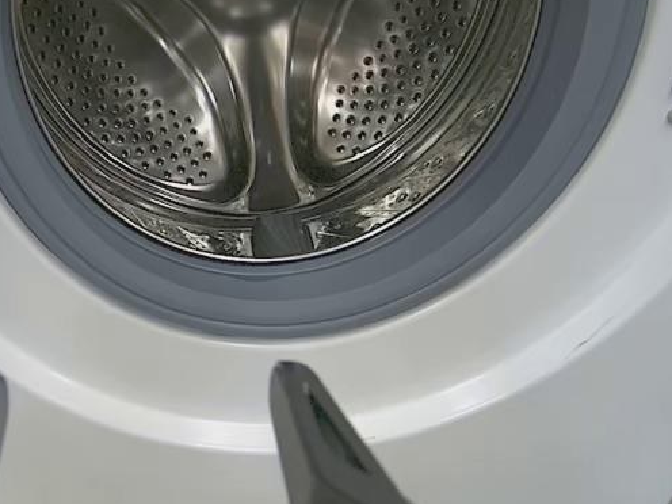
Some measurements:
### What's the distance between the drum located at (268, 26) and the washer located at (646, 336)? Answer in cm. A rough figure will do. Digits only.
38

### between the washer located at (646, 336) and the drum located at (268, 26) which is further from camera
drum

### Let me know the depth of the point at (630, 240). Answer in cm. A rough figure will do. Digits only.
41

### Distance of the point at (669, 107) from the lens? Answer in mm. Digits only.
373

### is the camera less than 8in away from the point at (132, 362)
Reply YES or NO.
NO

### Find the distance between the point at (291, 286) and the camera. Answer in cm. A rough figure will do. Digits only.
40

